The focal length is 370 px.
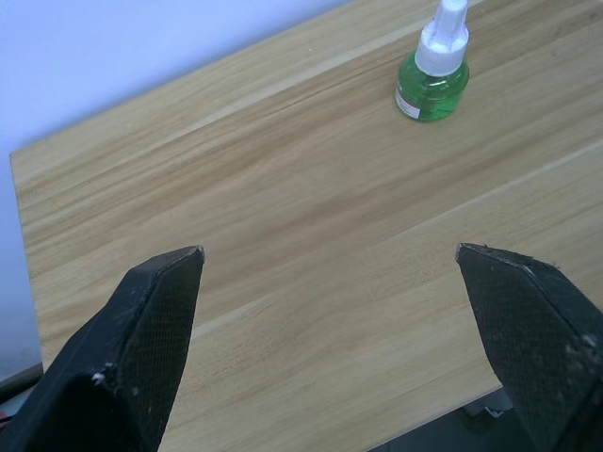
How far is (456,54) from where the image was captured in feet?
0.629

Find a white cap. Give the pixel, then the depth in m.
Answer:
[442, 46], 0.189 m

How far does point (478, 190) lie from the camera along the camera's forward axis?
0.229m

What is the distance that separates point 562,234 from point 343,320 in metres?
0.138

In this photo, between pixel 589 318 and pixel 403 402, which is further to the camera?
pixel 403 402

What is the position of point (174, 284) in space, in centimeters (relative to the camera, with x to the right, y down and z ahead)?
(-2.7, 1.3, 8.0)

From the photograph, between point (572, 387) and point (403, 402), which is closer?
point (572, 387)

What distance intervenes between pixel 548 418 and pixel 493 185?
0.189 meters

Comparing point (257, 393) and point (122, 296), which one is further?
point (257, 393)

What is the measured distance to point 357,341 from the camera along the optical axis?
217mm

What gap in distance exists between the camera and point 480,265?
3.62 inches

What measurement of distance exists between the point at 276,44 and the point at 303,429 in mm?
271

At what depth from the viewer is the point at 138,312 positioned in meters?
0.065

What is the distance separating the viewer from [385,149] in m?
0.247

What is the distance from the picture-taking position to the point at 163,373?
2.79 inches

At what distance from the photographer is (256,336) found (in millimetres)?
223

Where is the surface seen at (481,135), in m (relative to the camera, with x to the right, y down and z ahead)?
(0.118, -0.059, 0.239)

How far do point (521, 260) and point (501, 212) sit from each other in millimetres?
162
